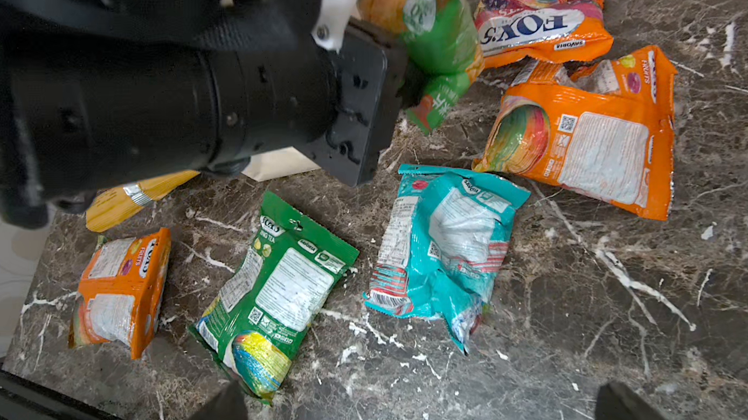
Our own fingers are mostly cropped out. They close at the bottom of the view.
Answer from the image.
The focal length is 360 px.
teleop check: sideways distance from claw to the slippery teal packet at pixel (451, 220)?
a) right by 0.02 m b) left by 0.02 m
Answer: a
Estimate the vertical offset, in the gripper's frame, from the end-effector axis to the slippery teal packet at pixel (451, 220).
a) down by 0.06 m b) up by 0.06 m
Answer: a
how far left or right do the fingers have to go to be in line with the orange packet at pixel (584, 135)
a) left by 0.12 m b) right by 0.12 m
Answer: b
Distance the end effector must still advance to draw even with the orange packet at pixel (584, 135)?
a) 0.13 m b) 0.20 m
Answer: b
